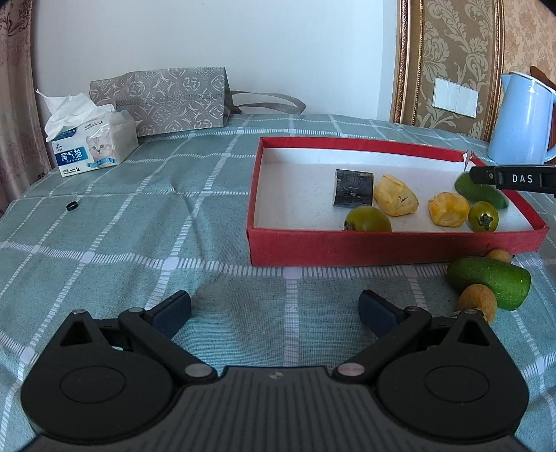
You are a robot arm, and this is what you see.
Q: what depth is the tissue box seen at [94, 146] at
A: Around 31.2 centimetres.
Q: what depth is the red box seen at [382, 249] at
A: Around 16.8 centimetres.
Q: what depth is the point at [370, 158] at
A: Around 31.4 centimetres.
Q: what depth is the grey patterned bag seen at [163, 101] at
A: Around 40.7 centimetres.
Q: what depth is the point at [313, 119] at
A: Around 51.4 centimetres.
Q: what depth is the point at [429, 86] at
A: Around 55.0 centimetres.
Q: From where this photo was taken, how far away is the point at [317, 238]?
A: Its depth is about 16.1 centimetres.
